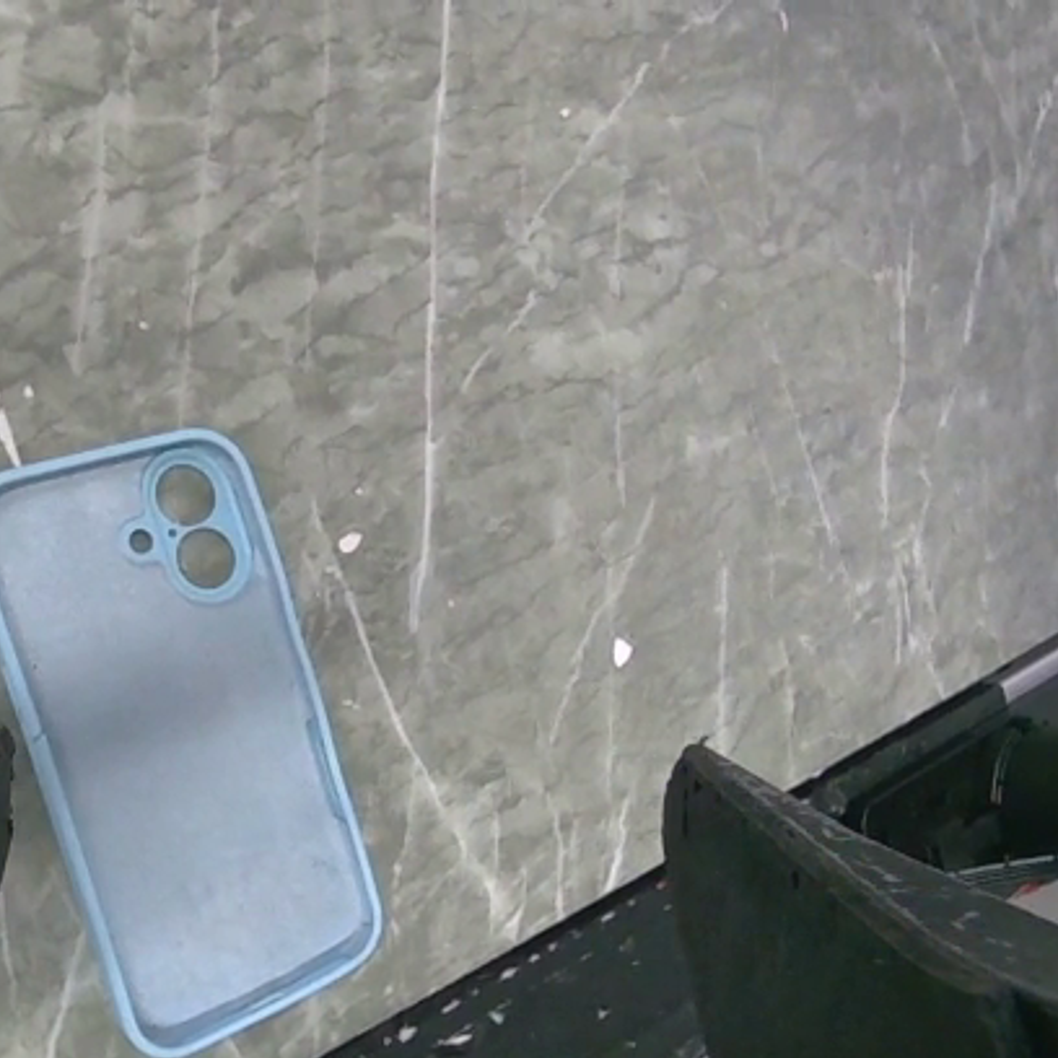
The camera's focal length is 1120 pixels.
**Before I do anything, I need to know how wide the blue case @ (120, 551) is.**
Around 7.8 cm

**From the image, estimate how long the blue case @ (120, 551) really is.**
Around 15.4 cm

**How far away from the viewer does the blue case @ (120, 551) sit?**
Around 28.7 cm

